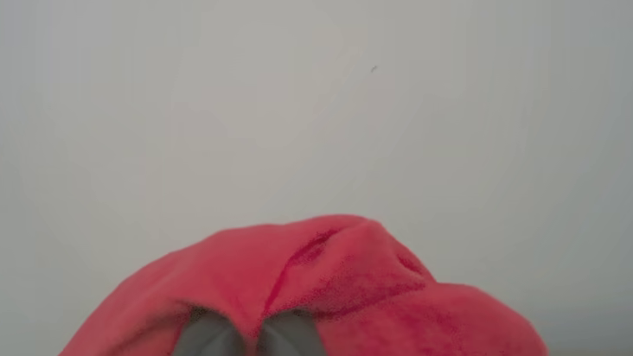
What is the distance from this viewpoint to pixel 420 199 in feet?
1.855

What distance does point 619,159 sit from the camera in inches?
21.08

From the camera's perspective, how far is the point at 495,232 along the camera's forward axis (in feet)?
1.923

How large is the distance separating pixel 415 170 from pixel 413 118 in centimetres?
6.8

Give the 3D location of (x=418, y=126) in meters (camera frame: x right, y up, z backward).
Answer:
(0.116, 0.060, -0.521)

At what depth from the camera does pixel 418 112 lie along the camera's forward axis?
1.682ft

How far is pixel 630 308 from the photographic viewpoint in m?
0.640

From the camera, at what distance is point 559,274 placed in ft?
2.020

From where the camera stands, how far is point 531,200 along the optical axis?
1.852 ft

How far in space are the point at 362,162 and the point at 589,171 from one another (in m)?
0.265

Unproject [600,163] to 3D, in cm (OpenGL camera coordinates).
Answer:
(32.9, 1.7, -53.9)

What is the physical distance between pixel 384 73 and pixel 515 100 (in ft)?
0.487

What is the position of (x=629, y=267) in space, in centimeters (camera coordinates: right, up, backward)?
(41.1, -11.9, -60.8)

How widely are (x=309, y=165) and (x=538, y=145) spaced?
10.49 inches

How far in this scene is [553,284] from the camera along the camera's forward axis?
2.048ft

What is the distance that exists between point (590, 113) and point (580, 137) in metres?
0.030

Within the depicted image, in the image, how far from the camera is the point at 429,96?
0.504m

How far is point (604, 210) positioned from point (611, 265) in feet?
0.303
